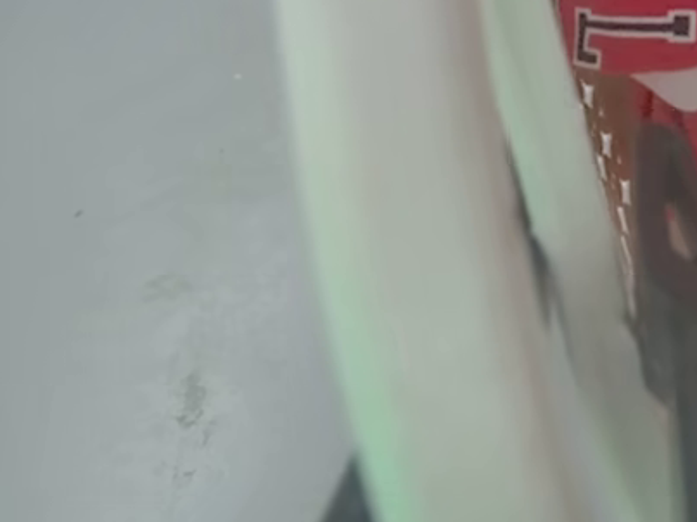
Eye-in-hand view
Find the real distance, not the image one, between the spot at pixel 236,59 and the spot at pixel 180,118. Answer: 2.6 centimetres
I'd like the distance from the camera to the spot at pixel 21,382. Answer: 33.8 centimetres
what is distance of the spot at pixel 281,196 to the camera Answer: 29.5 centimetres
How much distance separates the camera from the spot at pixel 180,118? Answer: 30.1 centimetres
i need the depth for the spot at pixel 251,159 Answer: 29.7 centimetres
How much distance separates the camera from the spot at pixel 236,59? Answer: 29.3 centimetres
